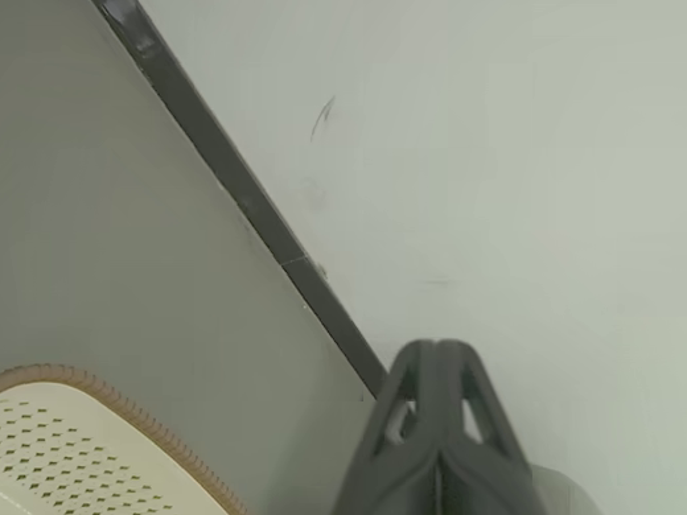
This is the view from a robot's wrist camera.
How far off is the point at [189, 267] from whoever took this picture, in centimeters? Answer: 81.3 cm
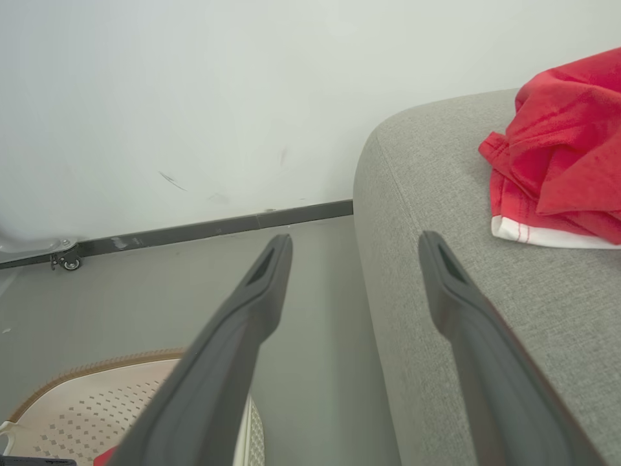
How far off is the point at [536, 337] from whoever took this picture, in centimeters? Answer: 15.7 cm
